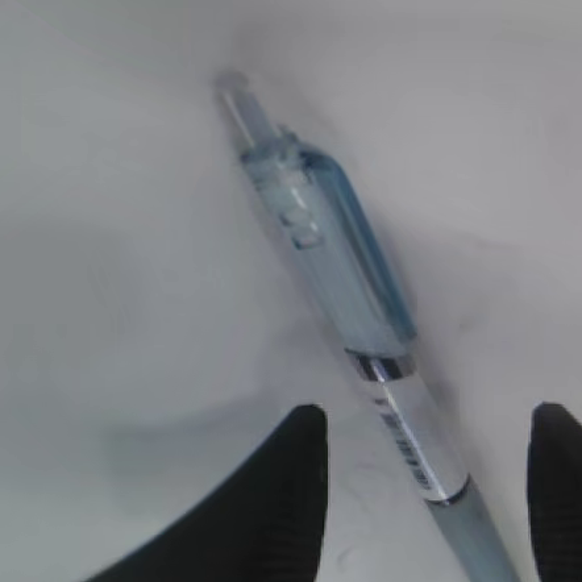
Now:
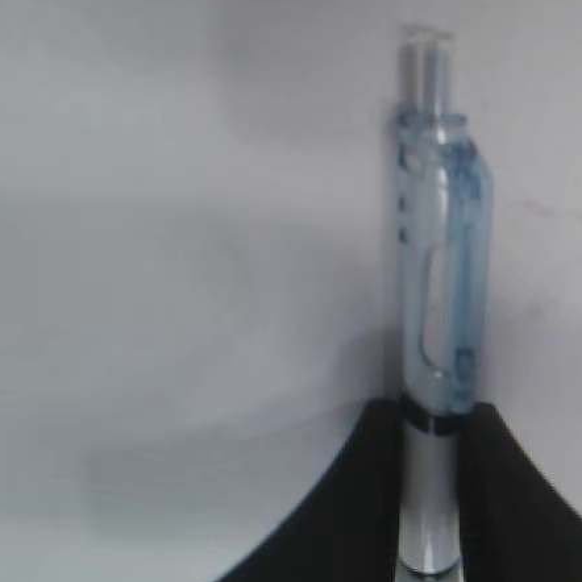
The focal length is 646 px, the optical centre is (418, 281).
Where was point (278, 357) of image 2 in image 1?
[243, 353]
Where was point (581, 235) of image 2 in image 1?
[506, 264]
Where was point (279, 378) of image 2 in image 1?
[242, 372]
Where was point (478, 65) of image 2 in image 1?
[433, 120]
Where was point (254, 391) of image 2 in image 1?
[219, 383]
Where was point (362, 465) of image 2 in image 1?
on the gripper
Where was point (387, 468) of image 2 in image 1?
on the gripper
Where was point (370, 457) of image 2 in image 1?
on the gripper
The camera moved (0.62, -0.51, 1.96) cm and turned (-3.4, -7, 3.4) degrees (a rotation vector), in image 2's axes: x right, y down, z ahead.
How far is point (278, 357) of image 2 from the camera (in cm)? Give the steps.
Match in image 1: (243, 353)
Lens distortion: small
Without the rotation = (243, 353) rotated by (3.4, 7, -3.4) degrees = (329, 321)
Parallax in x = 329 - 278 = 51 px
Pixels from centre = 329 - 418 = -89 px
Depth = (focal length * move right - pixels from centre * move ahead) / parallax = (646 * 0.62 - (-89) * 1.96) / 51 = (400.52 - (-174.44)) / 51 = 574.96 / 51 = 11.3 cm
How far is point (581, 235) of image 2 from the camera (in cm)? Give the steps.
Match in image 1: (506, 264)
Lens distortion: small
Without the rotation = (506, 264) rotated by (3.4, 7, -3.4) degrees = (586, 217)
Parallax in y = 217 - 235 = -18 px
Pixels from centre = 217 - 281 = -64 px
Depth = (focal length * move down - pixels from centre * move ahead) / parallax = (646 * (-0.51) - (-64) * 1.96) / (-18) = (-329.46 - (-125.44)) / (-18) = -204.02 / (-18) = 11.3 cm
